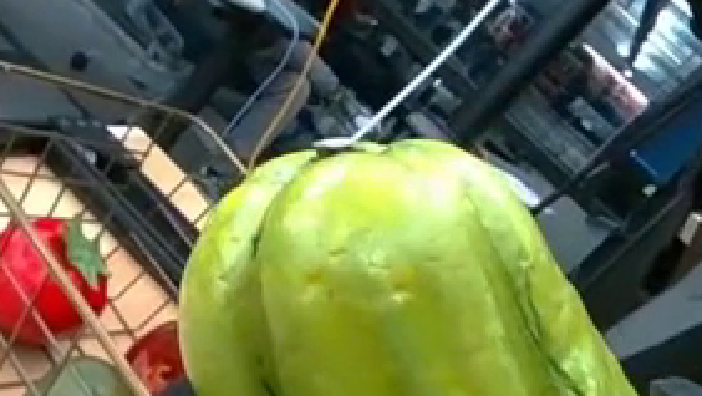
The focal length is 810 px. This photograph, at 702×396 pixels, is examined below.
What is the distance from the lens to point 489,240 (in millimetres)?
92

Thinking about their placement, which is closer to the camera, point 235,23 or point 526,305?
point 526,305

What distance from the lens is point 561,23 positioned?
40.72 inches

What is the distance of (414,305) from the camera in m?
0.09

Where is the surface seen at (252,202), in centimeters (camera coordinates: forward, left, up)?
(10.0, 1.2, -0.1)

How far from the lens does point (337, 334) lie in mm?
84

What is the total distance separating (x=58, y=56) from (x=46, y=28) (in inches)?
7.23

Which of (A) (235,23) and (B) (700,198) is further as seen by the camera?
(A) (235,23)

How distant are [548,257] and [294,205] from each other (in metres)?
0.03

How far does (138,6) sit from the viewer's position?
331.8cm

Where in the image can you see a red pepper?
(41,277)

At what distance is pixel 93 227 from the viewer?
585 mm

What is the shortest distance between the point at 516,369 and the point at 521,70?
1004mm

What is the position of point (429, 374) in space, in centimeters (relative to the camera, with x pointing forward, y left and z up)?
(8.3, -0.8, -1.9)

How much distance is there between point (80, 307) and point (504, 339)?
0.887 feet

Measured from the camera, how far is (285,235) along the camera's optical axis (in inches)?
3.52

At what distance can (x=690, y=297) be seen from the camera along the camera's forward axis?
168 mm

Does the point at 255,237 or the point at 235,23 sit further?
the point at 235,23
